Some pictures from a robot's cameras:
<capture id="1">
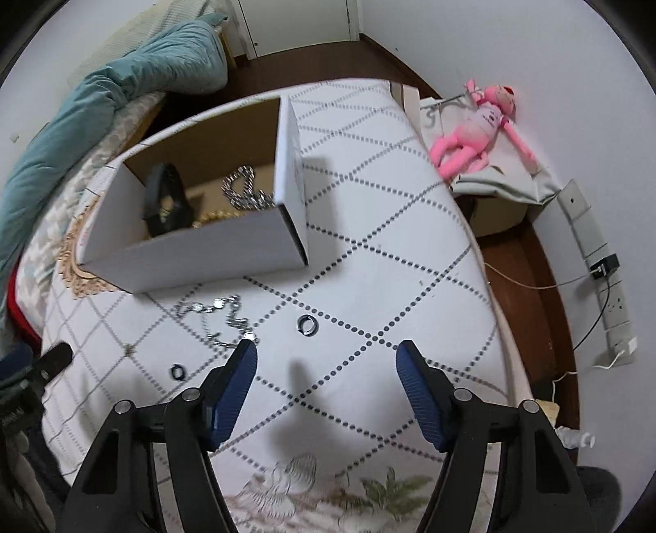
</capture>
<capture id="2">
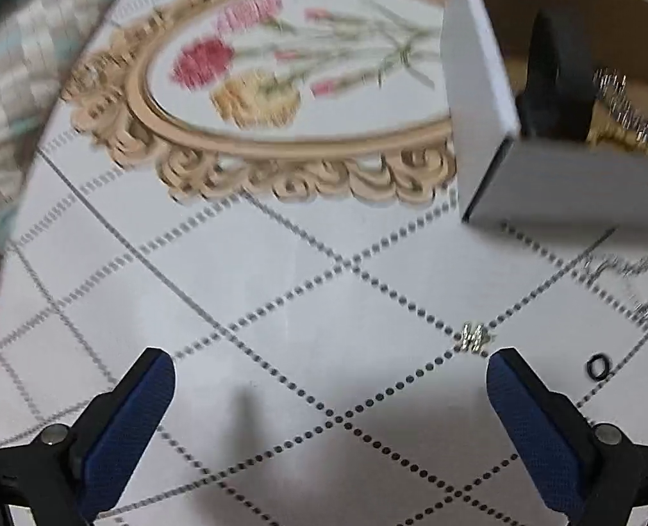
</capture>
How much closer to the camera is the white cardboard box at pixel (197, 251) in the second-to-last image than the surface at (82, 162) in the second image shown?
69 mm.
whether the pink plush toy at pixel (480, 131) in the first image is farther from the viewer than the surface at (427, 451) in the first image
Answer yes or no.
Yes.
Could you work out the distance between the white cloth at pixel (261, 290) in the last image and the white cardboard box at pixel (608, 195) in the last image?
Approximately 157 mm.
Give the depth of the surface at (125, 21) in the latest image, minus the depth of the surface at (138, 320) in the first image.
69 mm.
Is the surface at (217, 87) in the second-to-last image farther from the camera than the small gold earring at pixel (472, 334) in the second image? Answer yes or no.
Yes.
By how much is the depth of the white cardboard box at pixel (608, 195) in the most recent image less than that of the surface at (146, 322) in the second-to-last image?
45 mm.
